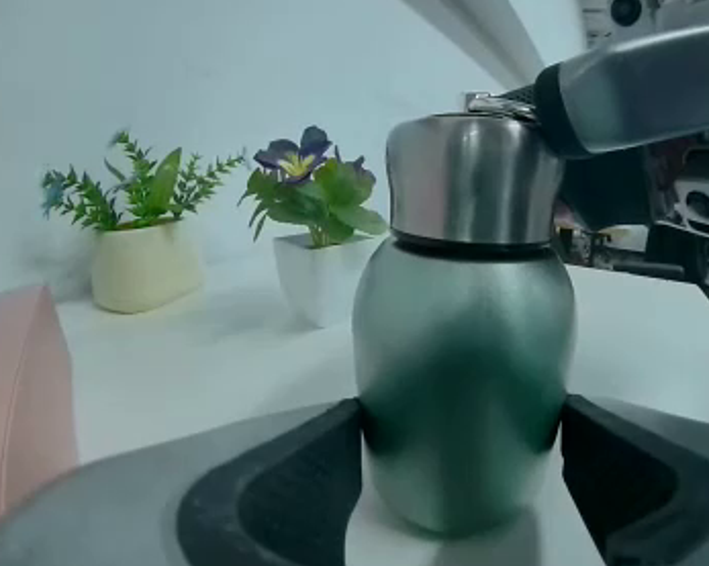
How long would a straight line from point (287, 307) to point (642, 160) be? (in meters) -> 0.302 m or so.
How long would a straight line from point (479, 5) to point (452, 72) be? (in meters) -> 0.262 m or so.
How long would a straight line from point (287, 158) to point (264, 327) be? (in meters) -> 0.137 m or so.
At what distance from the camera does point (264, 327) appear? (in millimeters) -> Approximately 270 mm.
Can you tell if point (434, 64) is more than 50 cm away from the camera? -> yes
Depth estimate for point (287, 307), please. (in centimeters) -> 30.8 cm, roughly.
